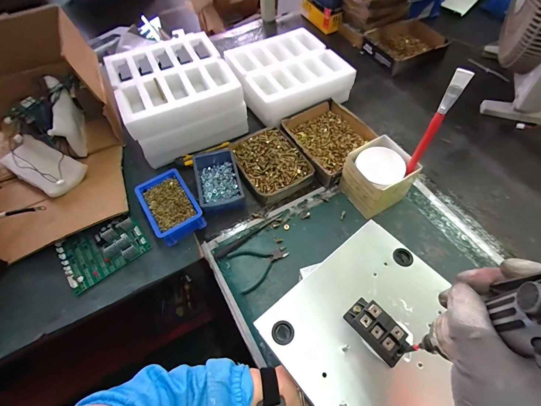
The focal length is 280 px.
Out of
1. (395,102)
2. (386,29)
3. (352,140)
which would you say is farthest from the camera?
(386,29)

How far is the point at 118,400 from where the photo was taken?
0.925 ft

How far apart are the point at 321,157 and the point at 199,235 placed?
34.1 cm

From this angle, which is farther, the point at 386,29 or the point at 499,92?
the point at 386,29

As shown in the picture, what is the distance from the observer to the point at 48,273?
55.5 cm

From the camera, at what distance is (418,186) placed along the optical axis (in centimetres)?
63.7

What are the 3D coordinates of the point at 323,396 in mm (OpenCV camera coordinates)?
(64, 232, 334)

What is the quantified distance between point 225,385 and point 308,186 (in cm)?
43.2

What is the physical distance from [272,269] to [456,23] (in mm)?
1151

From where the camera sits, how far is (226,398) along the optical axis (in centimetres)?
33.1

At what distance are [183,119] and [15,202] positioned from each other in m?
0.427

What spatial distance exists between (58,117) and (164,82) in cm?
27.2

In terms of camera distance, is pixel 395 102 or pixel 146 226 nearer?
pixel 146 226

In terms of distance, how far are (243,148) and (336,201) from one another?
25.3cm

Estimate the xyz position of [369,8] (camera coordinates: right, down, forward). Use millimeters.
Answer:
(302, -590, 847)

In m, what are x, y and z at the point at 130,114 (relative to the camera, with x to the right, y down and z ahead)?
(-0.291, -0.183, 0.581)

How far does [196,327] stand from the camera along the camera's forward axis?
3.124ft

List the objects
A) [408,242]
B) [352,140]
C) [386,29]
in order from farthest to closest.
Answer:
[386,29]
[352,140]
[408,242]

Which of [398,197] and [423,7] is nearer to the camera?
[398,197]

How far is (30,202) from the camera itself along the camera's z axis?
626mm

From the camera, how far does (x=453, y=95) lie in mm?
424

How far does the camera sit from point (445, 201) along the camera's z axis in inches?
24.23

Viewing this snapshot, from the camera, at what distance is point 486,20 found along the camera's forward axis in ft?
3.336
